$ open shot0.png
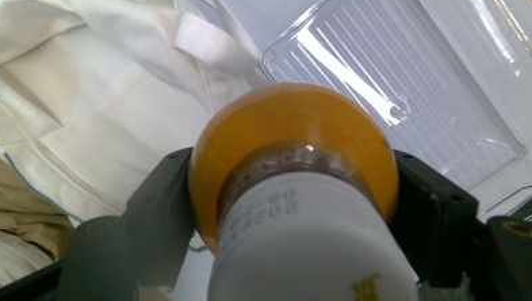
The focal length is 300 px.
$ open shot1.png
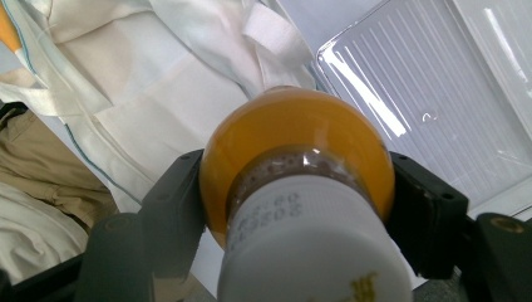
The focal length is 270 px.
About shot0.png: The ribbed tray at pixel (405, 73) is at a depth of 29.9 cm.
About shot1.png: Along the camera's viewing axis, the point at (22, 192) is 41.8 cm out.
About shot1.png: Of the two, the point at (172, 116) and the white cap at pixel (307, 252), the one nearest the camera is the white cap at pixel (307, 252).
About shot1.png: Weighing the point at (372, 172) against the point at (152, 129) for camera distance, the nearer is the point at (372, 172).
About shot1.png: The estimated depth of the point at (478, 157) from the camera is 30.7 cm.
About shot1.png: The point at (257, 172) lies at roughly 7.1 cm from the camera.
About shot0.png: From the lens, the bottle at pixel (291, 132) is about 7.5 cm away.
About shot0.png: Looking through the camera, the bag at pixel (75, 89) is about 30.5 cm away.
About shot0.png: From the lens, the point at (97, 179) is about 28.3 cm away.
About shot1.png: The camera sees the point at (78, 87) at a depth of 27.0 cm.
